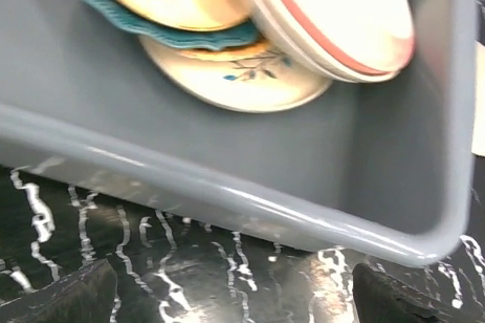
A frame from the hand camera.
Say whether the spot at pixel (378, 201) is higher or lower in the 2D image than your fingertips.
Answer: higher
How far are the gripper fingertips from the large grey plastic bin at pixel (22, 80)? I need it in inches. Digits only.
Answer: 12.9
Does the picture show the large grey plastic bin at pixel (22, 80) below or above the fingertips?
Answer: above
